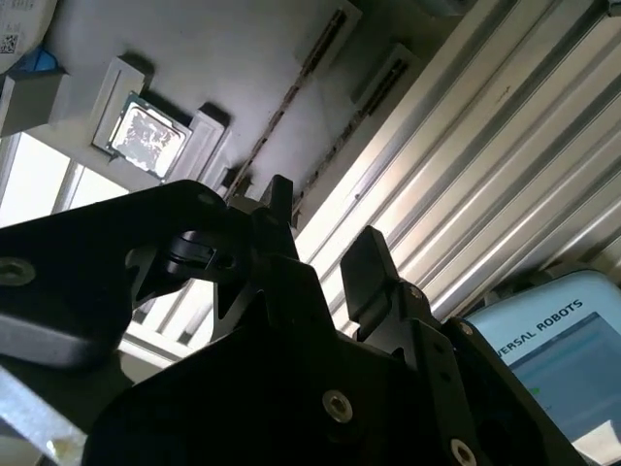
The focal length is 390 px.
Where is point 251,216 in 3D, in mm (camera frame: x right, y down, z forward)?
(-18, -5, 116)

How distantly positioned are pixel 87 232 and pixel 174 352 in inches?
10.36

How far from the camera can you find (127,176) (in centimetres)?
23.3

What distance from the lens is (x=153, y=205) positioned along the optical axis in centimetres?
9.7

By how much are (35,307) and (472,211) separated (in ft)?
0.79

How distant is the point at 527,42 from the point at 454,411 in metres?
0.21

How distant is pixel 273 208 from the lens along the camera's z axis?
0.13m

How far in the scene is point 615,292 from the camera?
0.786ft

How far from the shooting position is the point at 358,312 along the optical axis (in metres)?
0.13

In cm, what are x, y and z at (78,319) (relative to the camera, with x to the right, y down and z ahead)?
(-3.9, 1.5, 6.4)

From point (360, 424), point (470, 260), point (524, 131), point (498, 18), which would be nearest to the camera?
point (360, 424)

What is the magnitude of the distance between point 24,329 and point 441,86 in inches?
8.53

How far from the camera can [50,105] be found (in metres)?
0.21

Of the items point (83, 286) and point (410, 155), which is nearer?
point (83, 286)

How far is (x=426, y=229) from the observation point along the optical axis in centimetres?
25.6

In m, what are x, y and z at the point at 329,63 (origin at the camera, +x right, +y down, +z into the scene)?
(0.010, -0.083, 0.188)

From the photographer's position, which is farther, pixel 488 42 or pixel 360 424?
pixel 488 42

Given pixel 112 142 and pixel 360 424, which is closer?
pixel 360 424

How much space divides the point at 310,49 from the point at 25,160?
191mm

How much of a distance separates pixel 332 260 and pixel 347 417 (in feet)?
0.68

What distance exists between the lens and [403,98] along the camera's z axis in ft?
0.71

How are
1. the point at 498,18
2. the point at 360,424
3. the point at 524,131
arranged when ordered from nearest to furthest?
1. the point at 360,424
2. the point at 498,18
3. the point at 524,131

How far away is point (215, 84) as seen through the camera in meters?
0.21
